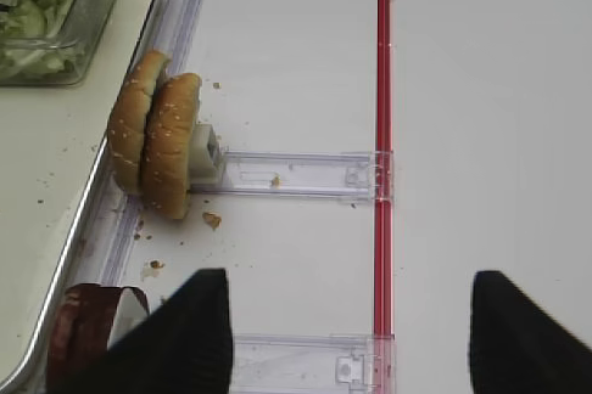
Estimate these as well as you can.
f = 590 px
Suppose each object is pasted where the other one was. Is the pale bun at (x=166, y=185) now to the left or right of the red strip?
Right.
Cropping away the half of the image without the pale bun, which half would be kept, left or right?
Left.
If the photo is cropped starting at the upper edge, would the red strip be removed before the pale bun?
No.
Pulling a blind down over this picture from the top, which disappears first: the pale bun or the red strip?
The pale bun.
